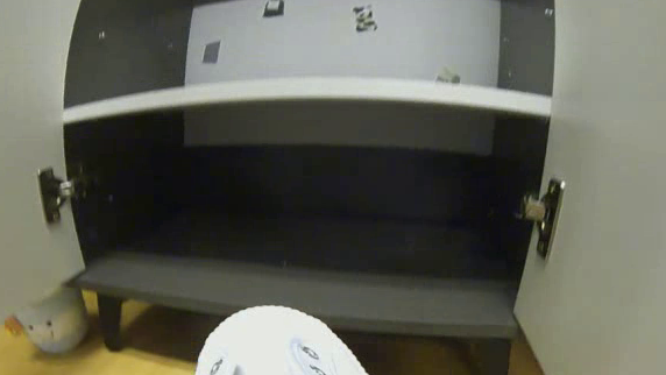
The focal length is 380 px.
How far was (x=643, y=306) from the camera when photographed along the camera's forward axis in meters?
0.114

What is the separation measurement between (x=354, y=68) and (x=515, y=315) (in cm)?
43.7

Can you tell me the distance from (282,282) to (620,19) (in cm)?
34.5

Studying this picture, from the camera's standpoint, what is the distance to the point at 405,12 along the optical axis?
50.0cm

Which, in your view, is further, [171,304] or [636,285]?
[171,304]

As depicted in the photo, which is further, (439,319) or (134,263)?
(134,263)

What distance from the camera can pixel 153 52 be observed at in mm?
480

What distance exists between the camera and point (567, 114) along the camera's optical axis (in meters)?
0.208

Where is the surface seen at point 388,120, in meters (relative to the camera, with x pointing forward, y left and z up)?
(0.512, -0.075, 0.108)

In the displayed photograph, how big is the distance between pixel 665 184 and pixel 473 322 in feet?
0.658

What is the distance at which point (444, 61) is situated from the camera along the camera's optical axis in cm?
51.2

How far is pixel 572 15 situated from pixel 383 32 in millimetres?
358

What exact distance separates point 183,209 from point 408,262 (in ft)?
1.200

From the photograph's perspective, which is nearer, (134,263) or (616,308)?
(616,308)

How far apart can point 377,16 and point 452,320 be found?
0.482m

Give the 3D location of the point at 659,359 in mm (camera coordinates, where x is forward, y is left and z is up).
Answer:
(93, -134, -74)

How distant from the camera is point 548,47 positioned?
0.912 feet

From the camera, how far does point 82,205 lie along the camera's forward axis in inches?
14.21

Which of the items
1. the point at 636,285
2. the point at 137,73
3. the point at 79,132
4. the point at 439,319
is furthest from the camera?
the point at 137,73

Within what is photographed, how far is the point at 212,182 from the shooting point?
0.575 meters

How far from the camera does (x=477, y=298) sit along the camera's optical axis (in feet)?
0.981

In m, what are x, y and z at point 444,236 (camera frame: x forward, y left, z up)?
(0.452, -0.140, -0.069)

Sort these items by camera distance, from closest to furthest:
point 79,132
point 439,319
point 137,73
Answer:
1. point 439,319
2. point 79,132
3. point 137,73
